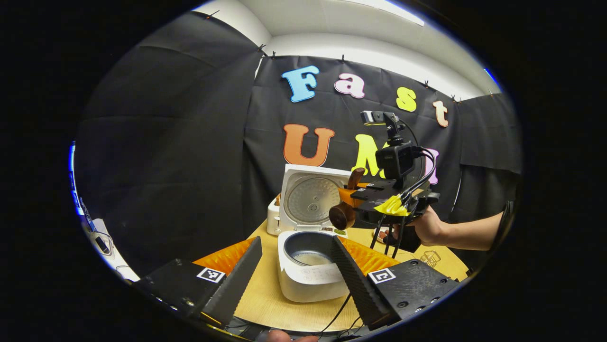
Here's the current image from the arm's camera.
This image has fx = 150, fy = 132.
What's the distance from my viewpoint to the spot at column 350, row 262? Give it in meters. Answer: 0.091 meters
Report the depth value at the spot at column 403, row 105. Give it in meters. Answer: 0.774 meters
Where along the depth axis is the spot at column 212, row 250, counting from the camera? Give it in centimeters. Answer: 70.0 centimeters
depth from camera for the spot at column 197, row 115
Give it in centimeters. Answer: 54.6 centimeters
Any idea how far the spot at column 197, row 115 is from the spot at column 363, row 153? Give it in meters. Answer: 0.957 meters
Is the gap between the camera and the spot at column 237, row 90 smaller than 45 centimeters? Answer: nope
